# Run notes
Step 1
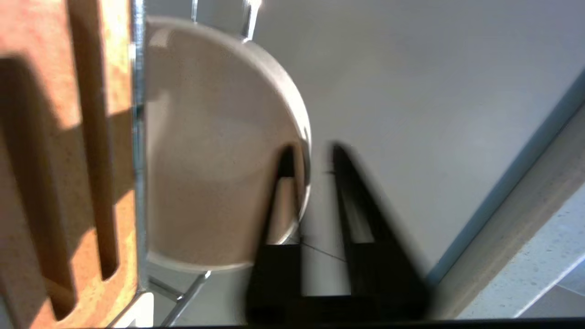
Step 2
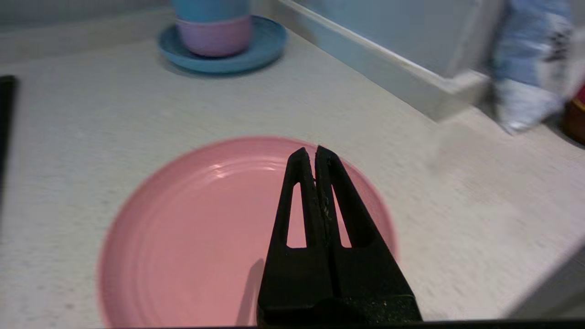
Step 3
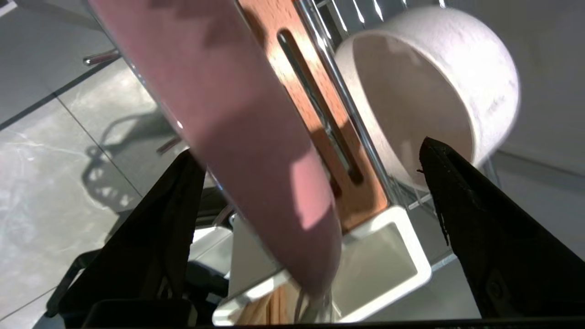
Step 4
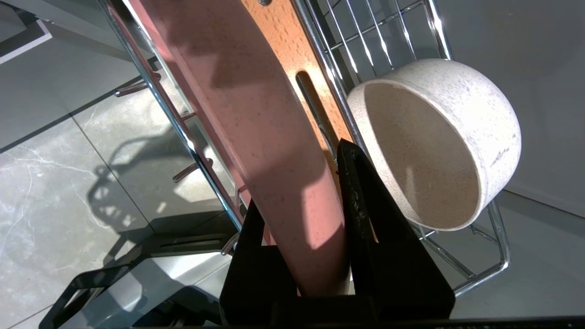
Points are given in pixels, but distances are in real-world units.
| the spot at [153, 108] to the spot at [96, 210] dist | 29.9cm |
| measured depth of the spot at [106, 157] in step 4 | 71.1cm |
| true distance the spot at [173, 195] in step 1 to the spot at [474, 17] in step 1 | 22.3cm |
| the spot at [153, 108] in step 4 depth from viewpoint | 69.6cm |
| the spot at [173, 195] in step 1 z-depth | 16.9cm |
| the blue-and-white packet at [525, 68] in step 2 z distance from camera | 31.8cm |
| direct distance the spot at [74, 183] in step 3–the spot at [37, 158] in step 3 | 9.6cm |
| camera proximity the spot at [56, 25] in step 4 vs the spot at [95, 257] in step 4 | the spot at [56, 25] in step 4 |
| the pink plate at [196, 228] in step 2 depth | 23.3cm |
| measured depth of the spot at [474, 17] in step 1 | 19.6cm |
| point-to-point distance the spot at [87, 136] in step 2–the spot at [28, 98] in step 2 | 14.5cm |
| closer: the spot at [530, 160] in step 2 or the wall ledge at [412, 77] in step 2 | the spot at [530, 160] in step 2 |
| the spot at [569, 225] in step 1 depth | 22.1cm |
